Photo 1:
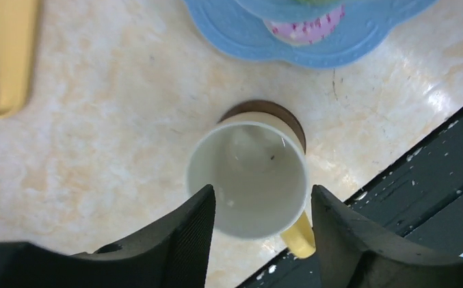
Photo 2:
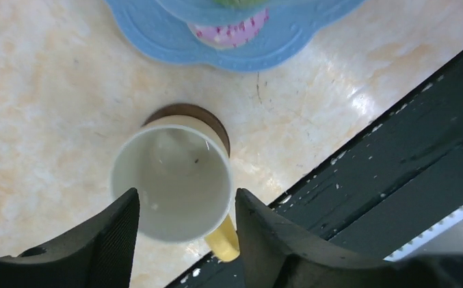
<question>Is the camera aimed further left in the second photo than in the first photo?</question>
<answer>no</answer>
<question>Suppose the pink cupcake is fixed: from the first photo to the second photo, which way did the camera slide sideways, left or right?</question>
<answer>right</answer>
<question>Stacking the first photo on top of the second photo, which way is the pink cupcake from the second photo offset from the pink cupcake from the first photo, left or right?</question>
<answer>left</answer>
